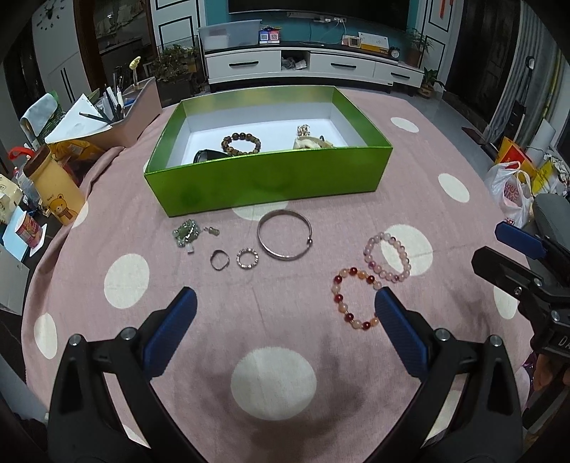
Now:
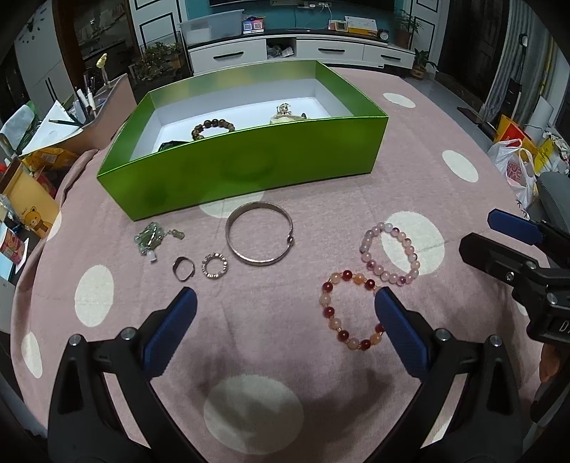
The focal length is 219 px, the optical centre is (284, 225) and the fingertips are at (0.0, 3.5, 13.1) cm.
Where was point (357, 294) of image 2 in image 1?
[360, 286]
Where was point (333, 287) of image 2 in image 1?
[342, 280]
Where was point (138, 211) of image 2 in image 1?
[175, 209]
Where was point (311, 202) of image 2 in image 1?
[326, 213]
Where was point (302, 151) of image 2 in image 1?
[322, 171]
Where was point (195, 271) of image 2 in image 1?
[229, 262]
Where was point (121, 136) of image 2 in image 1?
[161, 141]
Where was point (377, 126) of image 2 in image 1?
[382, 155]
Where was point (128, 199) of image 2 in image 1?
[167, 198]
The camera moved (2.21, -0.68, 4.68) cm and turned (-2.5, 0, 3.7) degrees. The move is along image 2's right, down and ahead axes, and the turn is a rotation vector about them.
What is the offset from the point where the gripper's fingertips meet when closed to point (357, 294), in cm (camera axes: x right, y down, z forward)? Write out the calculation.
In image 1: (360, 286)
Lens distortion: small
With the camera's turn undone = (360, 286) rotated by (2.5, 0, -3.7) degrees = (363, 271)
Parallax in y = 271 − 294 = -23 px
Pixels from centre = 271 − 225 = 46 px
Depth = (focal length × move down − pixels from centre × move ahead) / parallax = (219 × (-0.68) − 46 × 4.68) / (-23) = (-148.92 − 215.28) / (-23) = -364.2 / (-23) = 15.8 cm
Right of the camera ≈ 5.6 cm
Down from the camera ≈ 5.3 cm
Offset = (right, down, depth) − fingertips = (5.6, 5.3, 15.8) − (0.0, 3.5, 13.1) = (5.6, 1.8, 2.7) cm
Would closing now pinch that exact spot? no
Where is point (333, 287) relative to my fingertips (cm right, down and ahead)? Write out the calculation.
In image 1: (342, 280)
Lens distortion: small
With the camera's turn undone = (342, 280) rotated by (2.5, 0, -3.7) degrees = (345, 266)
Parallax in y = 266 − 287 = -21 px
Pixels from centre = 266 − 225 = 41 px
Depth = (focal length × move down − pixels from centre × move ahead) / parallax = (219 × (-0.68) − 41 × 4.68) / (-21) = (-148.92 − 191.88) / (-21) = -340.8 / (-21) = 16.2 cm
Right of the camera ≈ 3.8 cm
Down from the camera ≈ 4.8 cm
Offset = (right, down, depth) − fingertips = (3.8, 4.8, 16.2) − (0.0, 3.5, 13.1) = (3.8, 1.3, 3.1) cm
Would closing now pinch that exact spot? no
